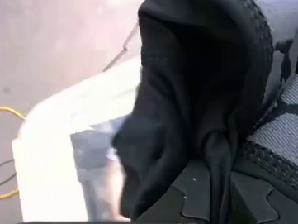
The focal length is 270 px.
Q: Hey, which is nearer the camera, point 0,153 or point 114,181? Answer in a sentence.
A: Point 114,181 sits closer.
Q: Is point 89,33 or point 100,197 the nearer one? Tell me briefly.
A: Point 100,197, it seems.
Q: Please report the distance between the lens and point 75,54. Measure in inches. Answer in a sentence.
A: It's 57.5 in away.
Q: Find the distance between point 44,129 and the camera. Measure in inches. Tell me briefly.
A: 15.5 in or so.
